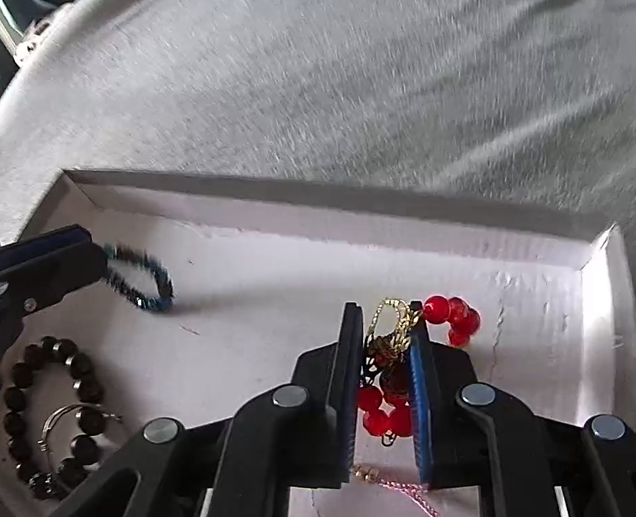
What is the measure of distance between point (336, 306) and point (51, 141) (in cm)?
32.0

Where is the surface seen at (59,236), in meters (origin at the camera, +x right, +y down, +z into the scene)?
(-0.113, -0.007, 0.156)

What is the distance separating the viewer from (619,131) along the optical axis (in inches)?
6.80

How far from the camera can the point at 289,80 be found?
25.7cm

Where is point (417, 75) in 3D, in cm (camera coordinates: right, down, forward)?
(5.8, -11.0, 22.8)

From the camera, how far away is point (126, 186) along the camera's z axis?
0.691 feet

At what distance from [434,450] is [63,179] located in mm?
253

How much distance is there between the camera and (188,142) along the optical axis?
25.5 centimetres

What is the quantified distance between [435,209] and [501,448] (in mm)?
98

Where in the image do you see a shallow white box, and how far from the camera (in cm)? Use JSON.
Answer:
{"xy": [600, 272], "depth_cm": 11.9}

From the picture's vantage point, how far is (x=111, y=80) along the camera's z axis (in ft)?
1.12

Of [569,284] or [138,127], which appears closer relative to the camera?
[569,284]

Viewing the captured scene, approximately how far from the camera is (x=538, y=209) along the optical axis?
0.13 metres

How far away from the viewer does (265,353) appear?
0.17 m

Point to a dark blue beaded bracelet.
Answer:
[144,286]

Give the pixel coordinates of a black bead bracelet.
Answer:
(47, 415)

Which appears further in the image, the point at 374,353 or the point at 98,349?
the point at 98,349

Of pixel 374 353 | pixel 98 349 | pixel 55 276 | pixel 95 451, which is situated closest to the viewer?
pixel 374 353

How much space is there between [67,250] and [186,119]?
155 mm

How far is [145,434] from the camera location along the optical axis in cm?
7.2
